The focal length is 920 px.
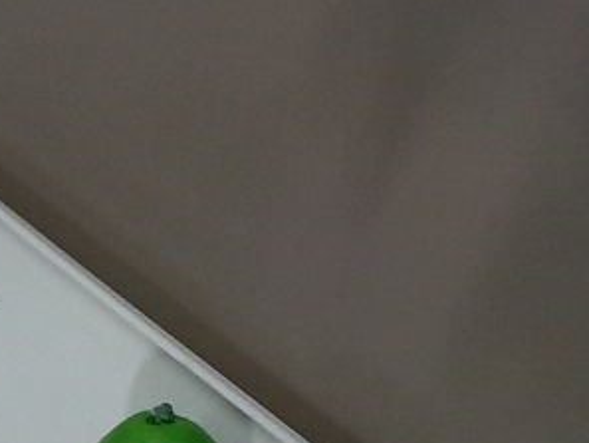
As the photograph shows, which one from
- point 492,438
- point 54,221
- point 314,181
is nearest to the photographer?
point 492,438

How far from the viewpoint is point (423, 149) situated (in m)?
0.282

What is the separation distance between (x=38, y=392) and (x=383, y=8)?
0.624ft

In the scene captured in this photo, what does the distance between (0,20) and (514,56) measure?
19.6 cm

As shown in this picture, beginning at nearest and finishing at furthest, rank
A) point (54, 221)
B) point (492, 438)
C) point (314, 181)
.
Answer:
point (492, 438) < point (314, 181) < point (54, 221)

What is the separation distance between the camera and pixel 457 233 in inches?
10.94

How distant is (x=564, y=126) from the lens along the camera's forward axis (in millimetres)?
263

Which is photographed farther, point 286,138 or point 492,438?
point 286,138

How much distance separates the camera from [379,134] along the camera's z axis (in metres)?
0.288

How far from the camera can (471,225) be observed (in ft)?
0.905

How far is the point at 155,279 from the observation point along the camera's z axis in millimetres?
325

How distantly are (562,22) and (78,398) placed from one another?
21.3cm

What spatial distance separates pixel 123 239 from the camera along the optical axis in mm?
331

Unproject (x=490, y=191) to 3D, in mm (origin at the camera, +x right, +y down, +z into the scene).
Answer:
(59, -9, 273)

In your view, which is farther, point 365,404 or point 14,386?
point 14,386

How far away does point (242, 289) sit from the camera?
31.0 centimetres

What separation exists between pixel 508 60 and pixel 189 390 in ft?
0.502

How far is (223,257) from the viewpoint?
314mm

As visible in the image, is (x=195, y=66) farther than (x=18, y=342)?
No

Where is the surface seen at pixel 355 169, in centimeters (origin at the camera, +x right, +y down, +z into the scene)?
(2.0, -1.6, 29.2)

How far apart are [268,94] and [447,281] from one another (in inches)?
3.37

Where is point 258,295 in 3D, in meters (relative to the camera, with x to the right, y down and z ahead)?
(-0.012, 0.025, 0.308)

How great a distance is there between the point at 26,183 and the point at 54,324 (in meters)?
0.054
